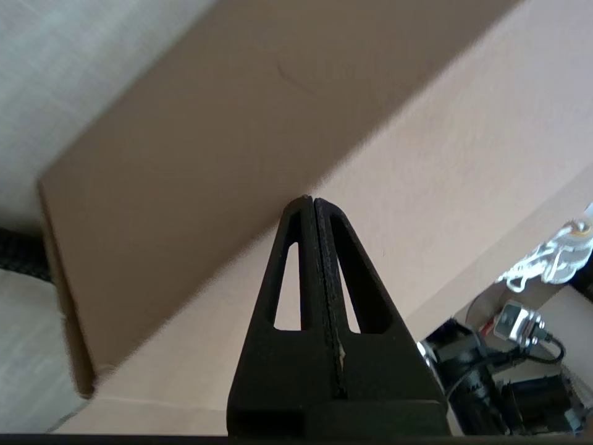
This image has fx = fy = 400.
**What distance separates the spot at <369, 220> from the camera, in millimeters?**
181 millimeters.

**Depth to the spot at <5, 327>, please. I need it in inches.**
11.5 inches.

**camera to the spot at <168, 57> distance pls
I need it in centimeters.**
22.3 centimeters.

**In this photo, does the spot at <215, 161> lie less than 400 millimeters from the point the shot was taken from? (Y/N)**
Y.

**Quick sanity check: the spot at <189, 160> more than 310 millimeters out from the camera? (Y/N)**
N.

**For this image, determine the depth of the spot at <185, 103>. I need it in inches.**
7.9 inches.

